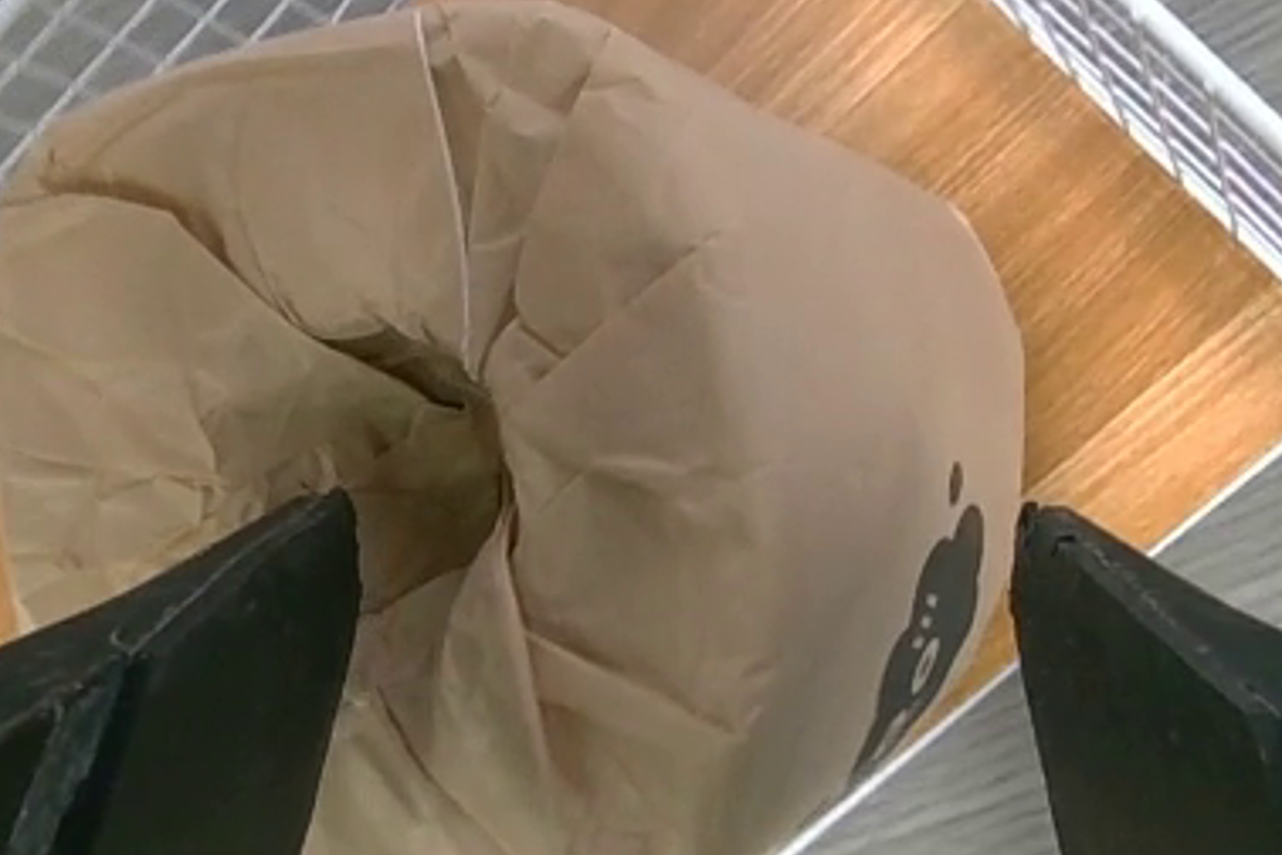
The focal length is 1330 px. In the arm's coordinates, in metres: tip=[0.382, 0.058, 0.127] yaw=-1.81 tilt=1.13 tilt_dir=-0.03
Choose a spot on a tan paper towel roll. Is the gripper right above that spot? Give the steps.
Tan paper towel roll: at (696, 361)
Where the gripper would land: (675, 538)
Error right in the picture ≈ 0.012 m
Error up in the picture ≈ 0.014 m
Picture right, in the arm's axes = (cos(yaw), sin(yaw)) = (cos(-1.81), sin(-1.81)) = (-0.237, -0.972)
Picture up, in the arm's axes = (-sin(yaw), cos(yaw)) = (0.972, -0.237)
Move = error right * picture right + error up * picture up = 0.012 * (-0.237, -0.972) + 0.014 * (0.972, -0.237) = (0.011, -0.015) m
Target = tip + move = (0.382, 0.058) + (0.011, -0.015) = (0.393, 0.043) m
Length of the move = sqrt(0.011^2 + (-0.015)^2) = 0.019 m
Lined up (within 0.02 m)? 0.019 < 0.02, so yes
